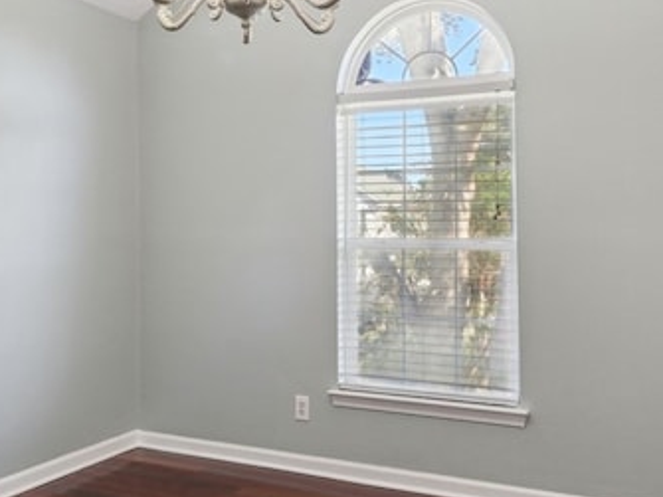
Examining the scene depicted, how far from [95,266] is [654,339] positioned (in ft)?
9.07

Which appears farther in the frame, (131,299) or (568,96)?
(131,299)

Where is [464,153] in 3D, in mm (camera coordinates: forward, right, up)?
(3461, 621, 447)

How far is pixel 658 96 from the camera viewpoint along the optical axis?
301 cm

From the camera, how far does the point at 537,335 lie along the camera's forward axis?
3.28 metres

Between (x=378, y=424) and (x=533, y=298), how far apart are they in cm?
98

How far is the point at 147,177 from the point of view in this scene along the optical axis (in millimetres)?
4195

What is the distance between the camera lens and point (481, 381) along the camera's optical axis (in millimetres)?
3458

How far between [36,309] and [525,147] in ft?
8.05

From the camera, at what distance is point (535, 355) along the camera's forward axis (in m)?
3.28

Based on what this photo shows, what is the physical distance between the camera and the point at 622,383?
3.12 metres

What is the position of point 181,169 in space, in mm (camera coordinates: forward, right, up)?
(4084, -837, 442)

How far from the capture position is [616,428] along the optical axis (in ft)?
10.3

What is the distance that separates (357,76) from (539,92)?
3.02 feet

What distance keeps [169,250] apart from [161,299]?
0.29 m

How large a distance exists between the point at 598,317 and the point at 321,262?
1.33 metres

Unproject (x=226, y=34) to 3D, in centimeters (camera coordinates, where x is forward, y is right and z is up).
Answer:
(392, -56, 114)

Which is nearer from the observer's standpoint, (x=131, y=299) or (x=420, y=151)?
(x=420, y=151)

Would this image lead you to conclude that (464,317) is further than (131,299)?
No

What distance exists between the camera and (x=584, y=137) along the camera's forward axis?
10.3 ft

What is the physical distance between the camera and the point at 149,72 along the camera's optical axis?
4.16m
